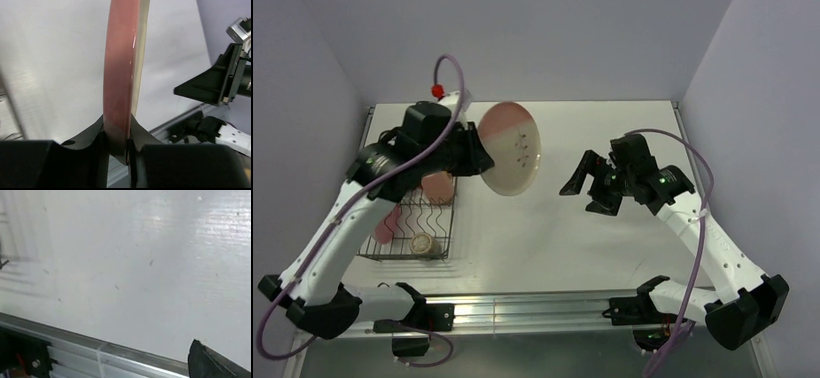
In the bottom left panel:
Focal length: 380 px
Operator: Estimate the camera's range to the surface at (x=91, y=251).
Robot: It's 0.426 m away.
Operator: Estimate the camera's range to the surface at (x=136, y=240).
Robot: It's 0.384 m away.
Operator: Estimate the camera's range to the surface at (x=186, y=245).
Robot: It's 0.352 m away.
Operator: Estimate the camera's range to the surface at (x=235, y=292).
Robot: It's 0.341 m away.
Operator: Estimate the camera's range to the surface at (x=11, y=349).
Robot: It's 0.588 m away.
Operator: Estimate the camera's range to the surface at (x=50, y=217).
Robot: It's 0.445 m away.
